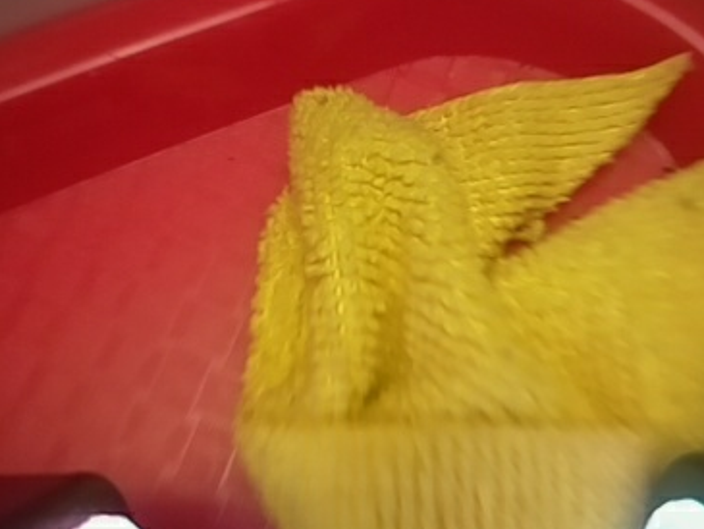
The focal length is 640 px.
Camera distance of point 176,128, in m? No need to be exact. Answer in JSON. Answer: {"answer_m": 0.11}
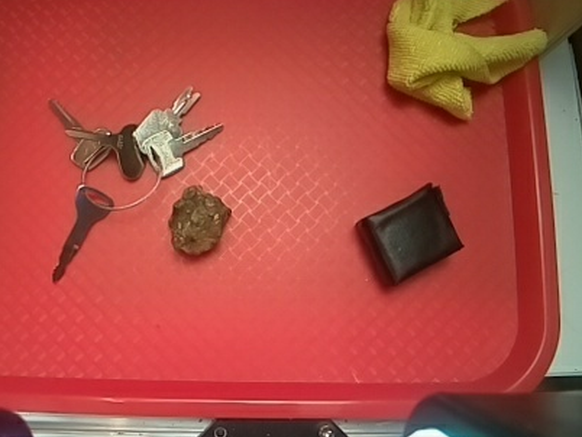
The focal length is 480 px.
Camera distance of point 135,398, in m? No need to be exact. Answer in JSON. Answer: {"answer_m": 0.26}
